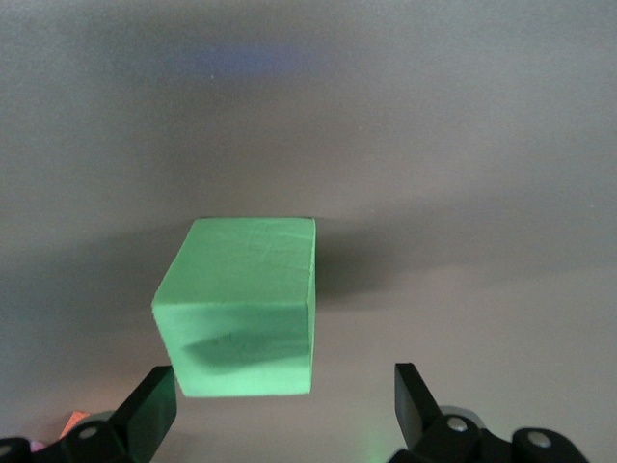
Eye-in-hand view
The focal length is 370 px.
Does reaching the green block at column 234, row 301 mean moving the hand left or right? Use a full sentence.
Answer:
In the photo, the green block at column 234, row 301 is found to the left of the gripper.
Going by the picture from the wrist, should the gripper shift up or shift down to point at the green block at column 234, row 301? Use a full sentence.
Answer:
In the wrist camera image, pointing straight at the green block at column 234, row 301 requires the gripper to move up.
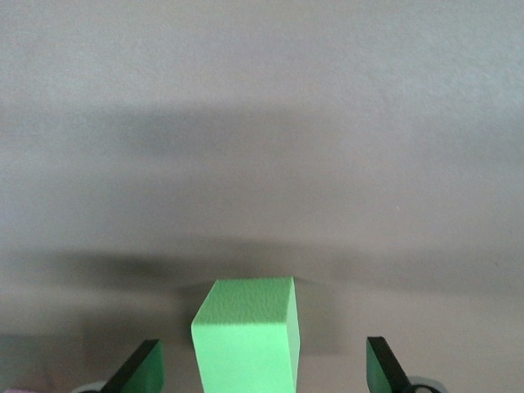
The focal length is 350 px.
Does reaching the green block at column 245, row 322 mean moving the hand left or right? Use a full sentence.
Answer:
In the photo, the green block at column 245, row 322 is found to the left of the gripper.
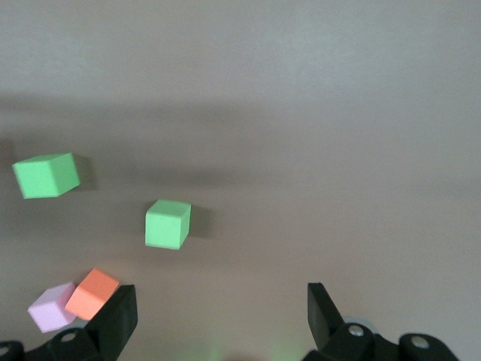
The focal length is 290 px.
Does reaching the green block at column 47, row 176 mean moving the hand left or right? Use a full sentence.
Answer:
In the photo, the green block at column 47, row 176 is found to the left of the gripper.
